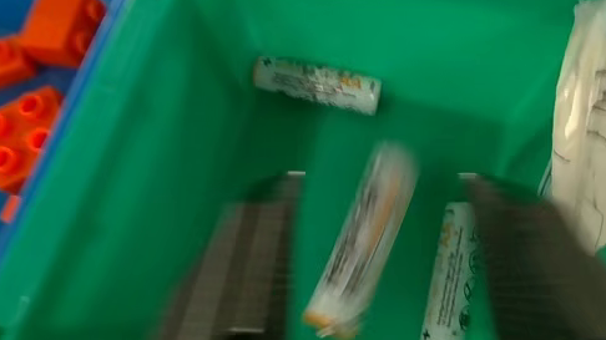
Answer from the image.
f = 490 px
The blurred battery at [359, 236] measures 2 cm across.
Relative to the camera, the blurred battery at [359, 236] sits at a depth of 16 cm.
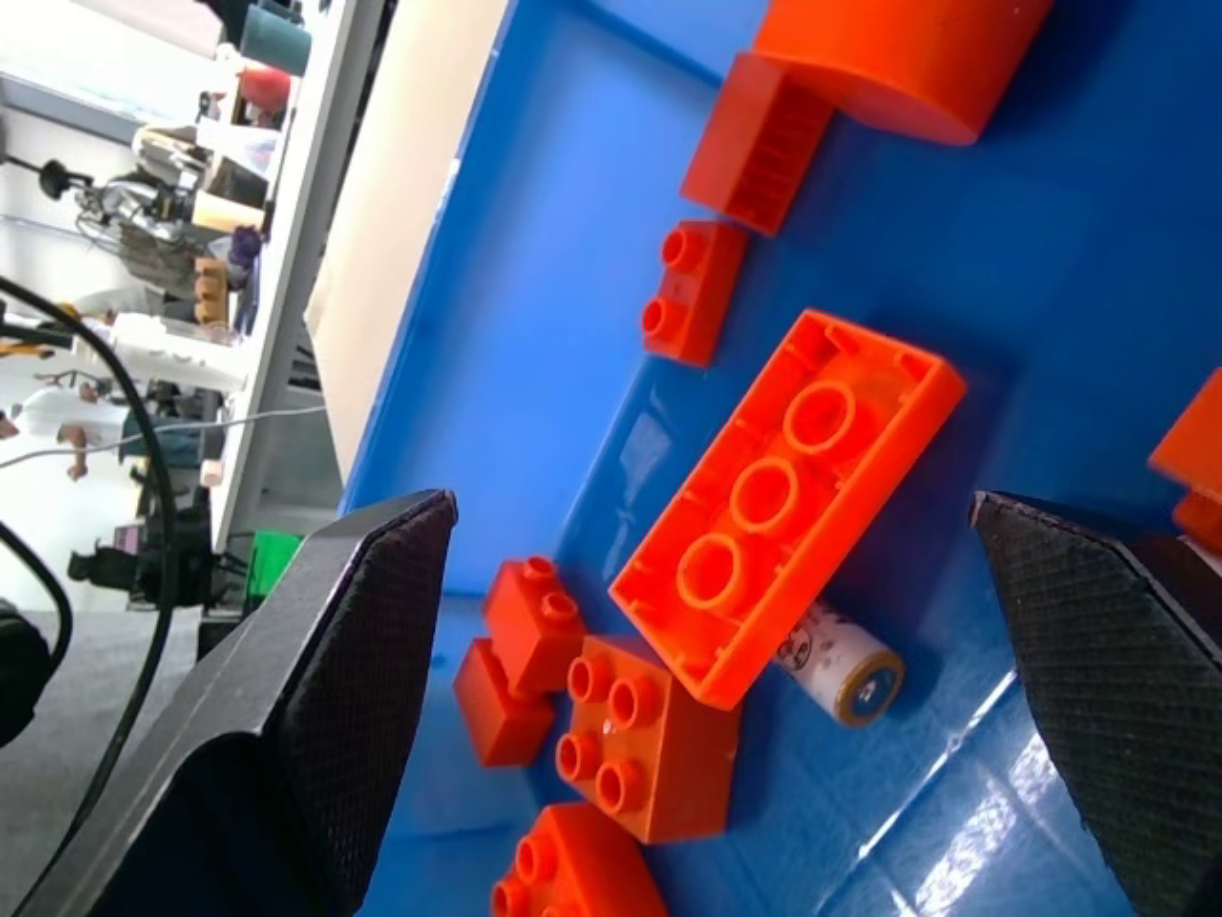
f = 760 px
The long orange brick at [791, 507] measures 3 cm across.
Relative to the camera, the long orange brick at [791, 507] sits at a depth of 12 cm.
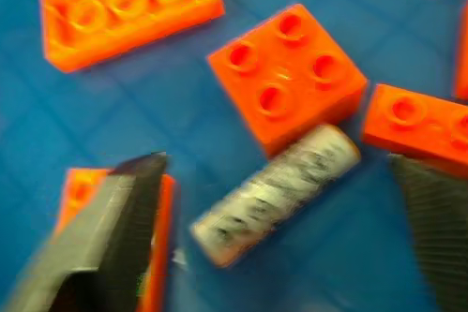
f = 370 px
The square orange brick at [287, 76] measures 3 cm across.
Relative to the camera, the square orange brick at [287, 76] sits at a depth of 10 cm.
